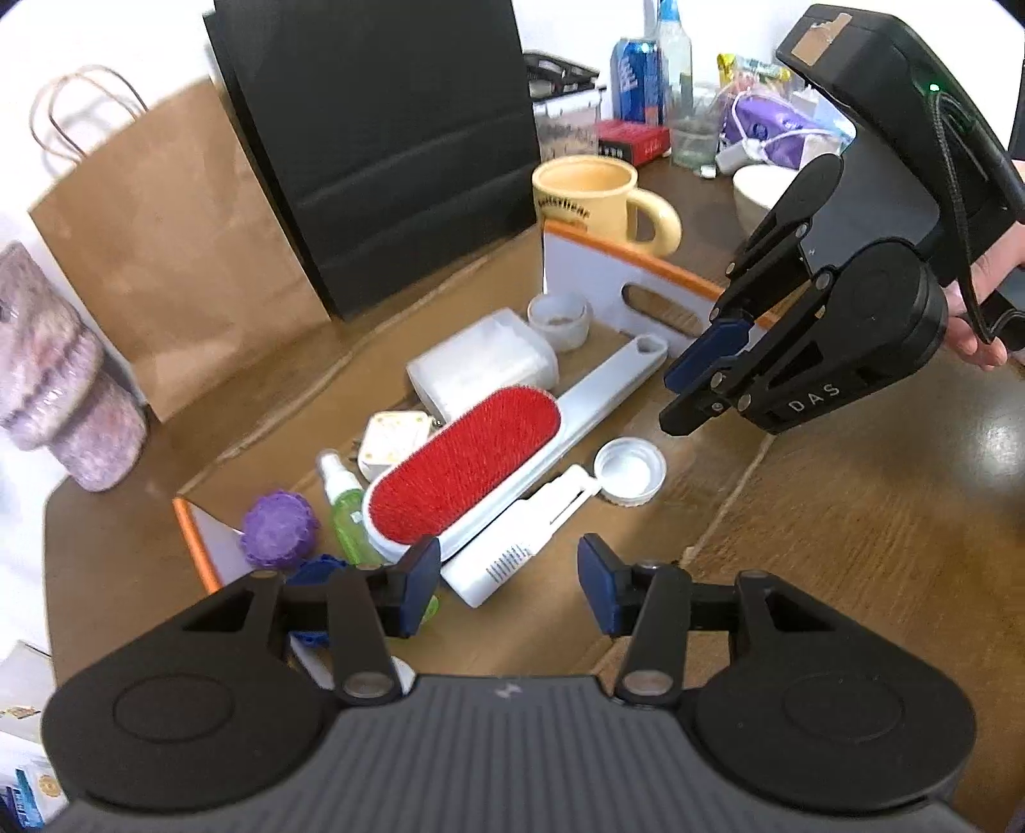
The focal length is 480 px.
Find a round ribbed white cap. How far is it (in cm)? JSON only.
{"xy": [630, 471], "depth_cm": 26.9}
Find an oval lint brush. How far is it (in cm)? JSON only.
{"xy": [468, 475], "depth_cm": 24.0}
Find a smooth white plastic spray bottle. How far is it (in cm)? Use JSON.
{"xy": [519, 545], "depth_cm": 23.7}
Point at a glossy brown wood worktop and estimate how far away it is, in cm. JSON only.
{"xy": [865, 545], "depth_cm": 22.3}
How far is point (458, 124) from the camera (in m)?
0.37
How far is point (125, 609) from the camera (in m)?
0.27
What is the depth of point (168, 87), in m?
0.26
